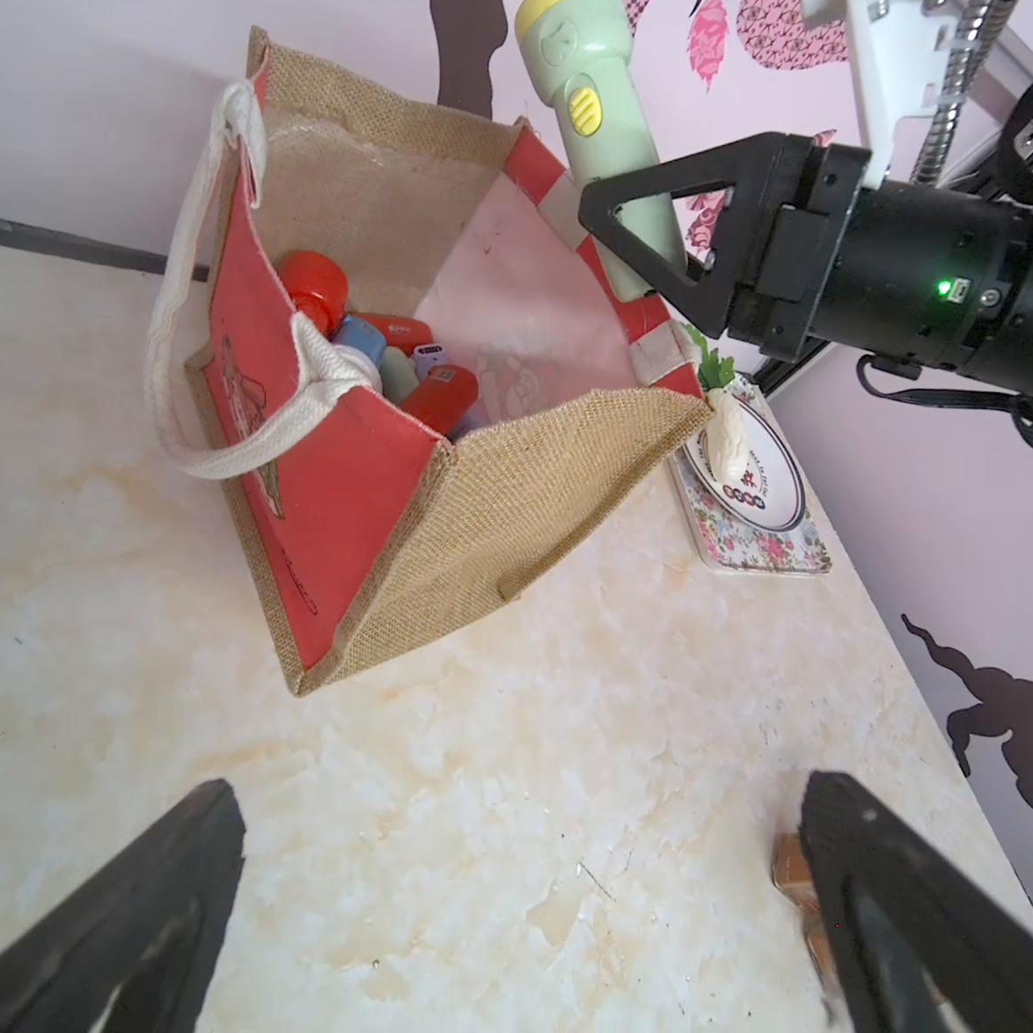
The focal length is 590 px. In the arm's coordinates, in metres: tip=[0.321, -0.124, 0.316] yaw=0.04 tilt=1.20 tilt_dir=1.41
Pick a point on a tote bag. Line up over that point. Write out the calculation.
Tote bag: at (516, 489)
Where the gripper would land: (252, 940)
Offset right in the picture ≈ 0.054 m
Offset up in the picture ≈ 0.156 m
Picture right, in the arm's axes = (cos(yaw), sin(yaw)) = (cos(0.04), sin(0.04)) = (0.999, 0.040)
Picture up, in the arm's axes = (-sin(yaw), cos(yaw)) = (-0.040, 0.999)
Move = offset right × picture right + offset up × picture up = 0.054 × (0.999, 0.040) + 0.156 × (-0.040, 0.999) = (0.048, 0.158) m
Goal = tip + move = (0.321, -0.124) + (0.048, 0.158) = (0.369, 0.034) m
Length of the move = √(0.048² + 0.158²) = 0.165 m
Lined up before the move (within 0.02 m)? 0.165 ≥ 0.02, so no
